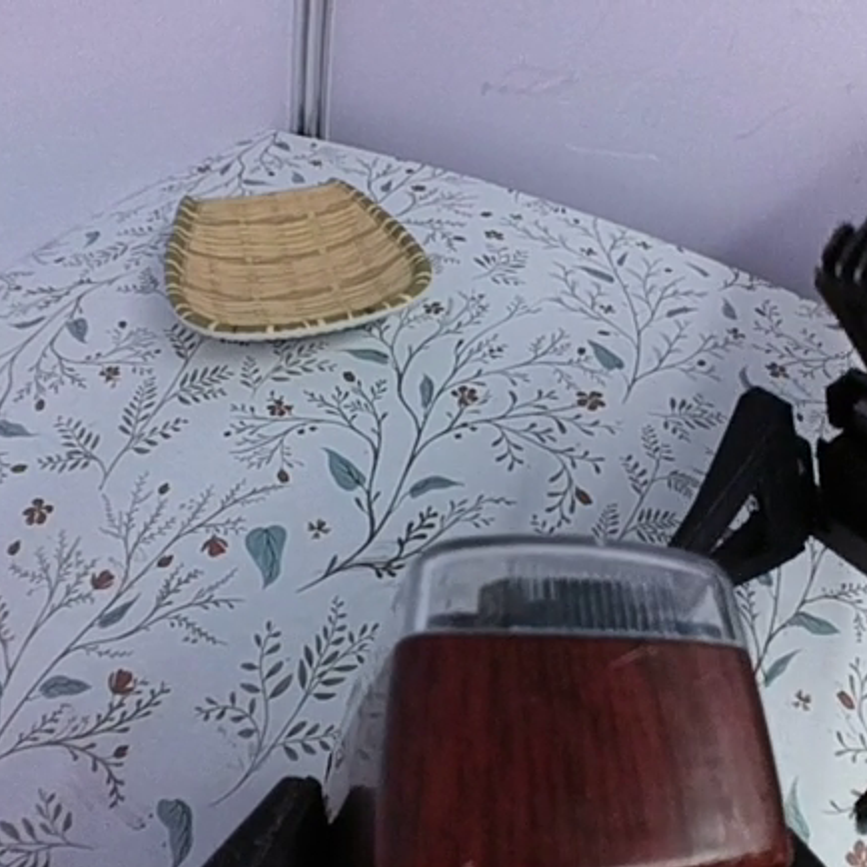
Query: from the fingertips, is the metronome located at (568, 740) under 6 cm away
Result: yep
